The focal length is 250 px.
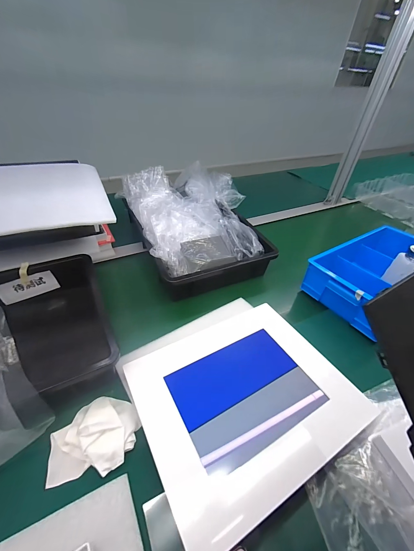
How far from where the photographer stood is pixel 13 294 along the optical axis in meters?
0.498

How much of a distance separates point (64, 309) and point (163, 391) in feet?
1.113

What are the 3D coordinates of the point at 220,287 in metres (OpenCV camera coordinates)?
(0.033, 0.030, 0.610)

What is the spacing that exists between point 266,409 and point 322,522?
0.427 feet

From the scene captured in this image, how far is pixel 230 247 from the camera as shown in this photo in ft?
1.880

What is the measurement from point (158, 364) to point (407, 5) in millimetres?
1041

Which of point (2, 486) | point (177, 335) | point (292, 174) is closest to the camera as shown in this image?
point (2, 486)

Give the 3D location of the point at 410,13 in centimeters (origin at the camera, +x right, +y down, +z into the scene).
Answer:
(52.2, -67.2, 63.2)

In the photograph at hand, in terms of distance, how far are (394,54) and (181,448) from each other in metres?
1.071

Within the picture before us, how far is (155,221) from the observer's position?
22.13 inches

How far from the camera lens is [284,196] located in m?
1.282

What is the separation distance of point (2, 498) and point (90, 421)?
108 millimetres

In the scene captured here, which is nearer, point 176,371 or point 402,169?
point 176,371

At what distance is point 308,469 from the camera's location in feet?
0.982

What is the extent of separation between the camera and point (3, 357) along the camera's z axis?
0.286 metres

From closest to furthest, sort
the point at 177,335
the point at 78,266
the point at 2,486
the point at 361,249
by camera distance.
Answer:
the point at 2,486, the point at 177,335, the point at 78,266, the point at 361,249

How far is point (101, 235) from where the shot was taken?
0.633 m

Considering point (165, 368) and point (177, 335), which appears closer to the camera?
point (165, 368)

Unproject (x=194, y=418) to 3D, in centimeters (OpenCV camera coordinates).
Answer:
(-1.7, 19.8, 34.1)

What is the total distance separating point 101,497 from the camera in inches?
11.47

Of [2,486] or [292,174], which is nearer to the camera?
[2,486]

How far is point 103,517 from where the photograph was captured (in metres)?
0.279

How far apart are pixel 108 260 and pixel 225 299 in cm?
33.1
